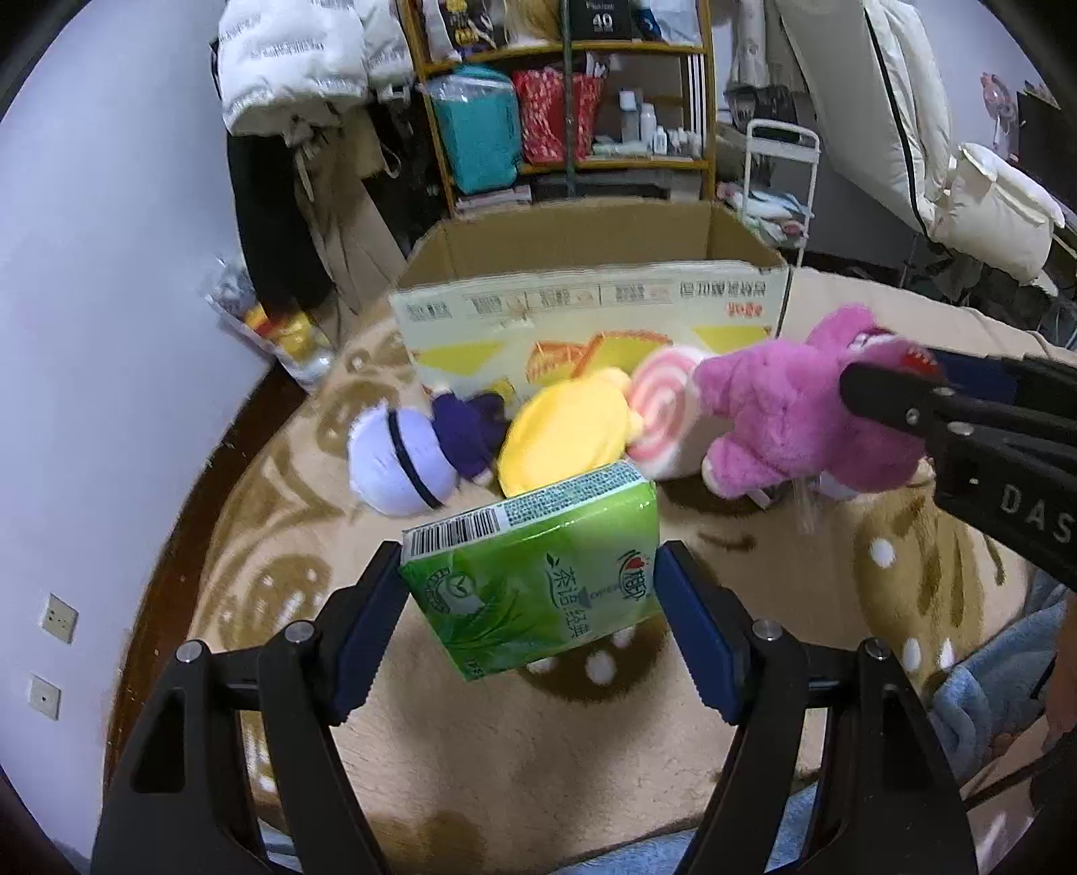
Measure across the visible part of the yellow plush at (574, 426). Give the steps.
True size: about 7.9 cm
Edges: (501, 452), (629, 408)
Size in pixels = sqrt((629 - 501)^2 + (452 - 408)^2) = 135 px
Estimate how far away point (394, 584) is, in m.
0.098
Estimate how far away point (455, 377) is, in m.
0.270
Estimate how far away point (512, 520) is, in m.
0.107
